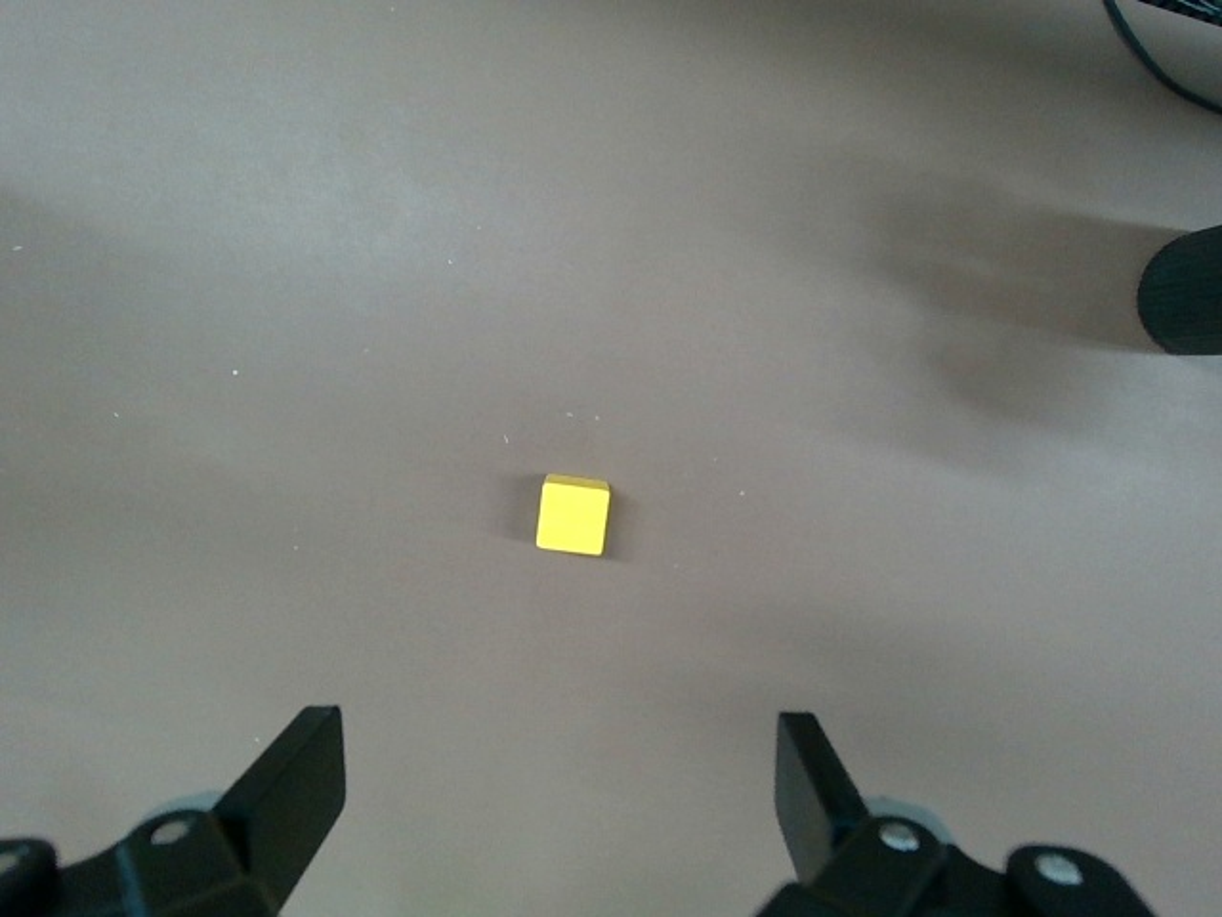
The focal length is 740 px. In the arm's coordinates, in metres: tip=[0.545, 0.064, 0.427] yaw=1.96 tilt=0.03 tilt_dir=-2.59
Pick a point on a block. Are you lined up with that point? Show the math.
Block: pixel (575, 505)
Going straight down, the gripper lands at: (598, 495)
Gap right in the picture ≈ -0.017 m
Gap up in the picture ≈ -0.007 m
Picture right, in the arm's axes = (cos(yaw), sin(yaw)) = (cos(1.96), sin(1.96)) = (-0.379, 0.925)
Picture up, in the arm's axes = (-sin(yaw), cos(yaw)) = (-0.925, -0.379)
Move = gap right * picture right + gap up * picture up = -0.017 * (-0.379, 0.925) + (-0.007) * (-0.925, -0.379) = (0.013, -0.013) m
Goal = tip + move = (0.545, 0.064) + (0.013, -0.013) = (0.558, 0.051) m
Distance to move = sqrt(0.013^2 + (-0.013)^2) = 0.018 m
Lined up (within 0.02 m)? 0.018 < 0.02, so yes
